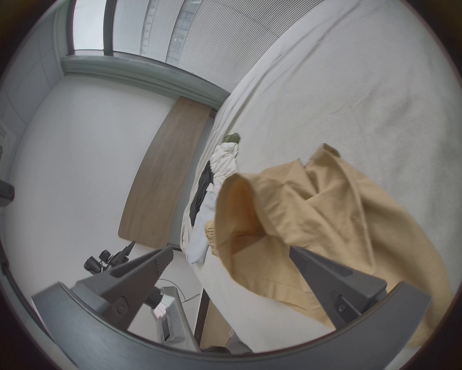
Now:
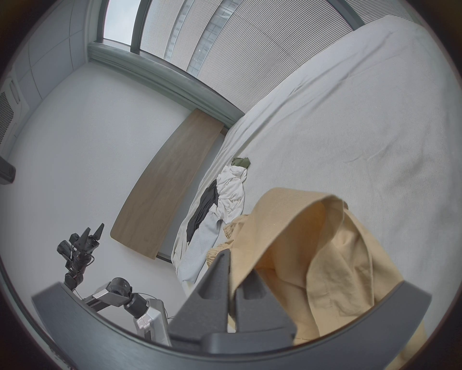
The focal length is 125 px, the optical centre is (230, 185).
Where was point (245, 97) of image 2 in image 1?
[229, 77]
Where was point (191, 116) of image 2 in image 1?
[176, 105]
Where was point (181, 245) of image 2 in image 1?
[187, 231]
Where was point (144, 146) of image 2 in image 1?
[135, 143]
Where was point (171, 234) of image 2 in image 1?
[176, 224]
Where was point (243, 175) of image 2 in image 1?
[235, 150]
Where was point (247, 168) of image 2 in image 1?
[237, 142]
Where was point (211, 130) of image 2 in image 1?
[200, 116]
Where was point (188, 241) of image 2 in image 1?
[192, 224]
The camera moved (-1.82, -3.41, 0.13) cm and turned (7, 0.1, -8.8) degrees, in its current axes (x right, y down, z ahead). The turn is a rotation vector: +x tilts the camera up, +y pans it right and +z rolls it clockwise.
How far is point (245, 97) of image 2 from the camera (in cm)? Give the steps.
In image 1: (229, 77)
Lens distortion: too large to triangulate
Depth ≈ 114.7 cm
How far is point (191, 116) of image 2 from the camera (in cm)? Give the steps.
In image 1: (176, 105)
Lens distortion: too large to triangulate
Depth ≈ 122.1 cm
